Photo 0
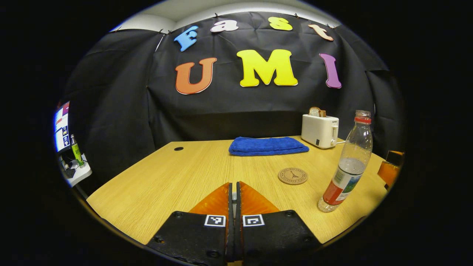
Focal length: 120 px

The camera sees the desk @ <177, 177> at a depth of 301 millimeters.
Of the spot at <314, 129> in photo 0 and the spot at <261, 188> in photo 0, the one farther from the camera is the spot at <314, 129> in photo 0.
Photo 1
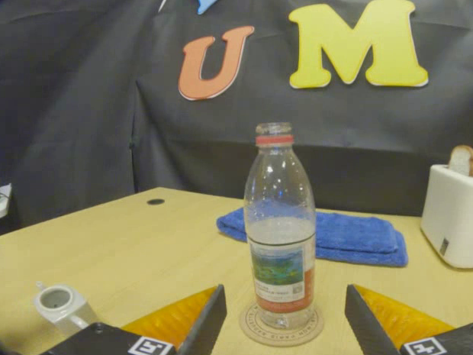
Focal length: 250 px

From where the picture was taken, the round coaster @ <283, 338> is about 188 millimeters away.
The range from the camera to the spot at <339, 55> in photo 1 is 555 millimeters.
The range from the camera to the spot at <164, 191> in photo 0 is 227 millimeters.
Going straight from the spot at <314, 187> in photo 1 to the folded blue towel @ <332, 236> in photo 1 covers 299 millimeters.
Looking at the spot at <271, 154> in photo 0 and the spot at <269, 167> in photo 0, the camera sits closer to the spot at <269, 167> in photo 0.
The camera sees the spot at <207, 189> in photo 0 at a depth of 253 millimeters.
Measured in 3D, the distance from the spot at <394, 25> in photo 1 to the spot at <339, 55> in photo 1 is 188 millimeters.
